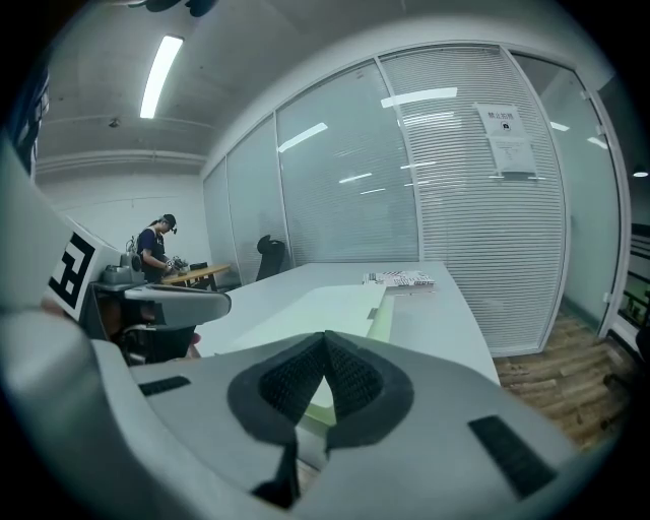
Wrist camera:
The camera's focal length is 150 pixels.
Question: What depth would a depth sensor at the camera report for the spot at pixel (338, 249)? Report lengths in meters. Leave out the unit.
Answer: 1.167

Question: What depth would a depth sensor at the camera report for the spot at pixel (348, 158)? Report lengths in meters. Leave out the unit.
Answer: 0.980

Question: What depth would a depth sensor at the camera report for the spot at pixel (256, 144)? Report lengths in meters. Leave out the unit.
Answer: 1.438

Question: What depth would a depth sensor at the camera report for the spot at pixel (270, 315)? Report lengths in meters. Leave out the unit.
Answer: 0.464

Question: What depth would a depth sensor at the camera report for the spot at pixel (247, 126)? Report lengths in meters. Leave out the unit.
Answer: 1.471

